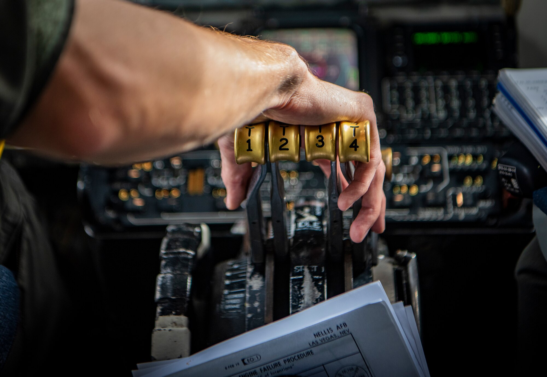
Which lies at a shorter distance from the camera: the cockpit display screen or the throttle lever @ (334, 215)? The throttle lever.
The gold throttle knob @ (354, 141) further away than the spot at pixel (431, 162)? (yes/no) No.
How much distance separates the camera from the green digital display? 1182 mm.
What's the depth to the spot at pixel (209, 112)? 492 mm.
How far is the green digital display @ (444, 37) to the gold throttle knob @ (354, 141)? 680 mm.
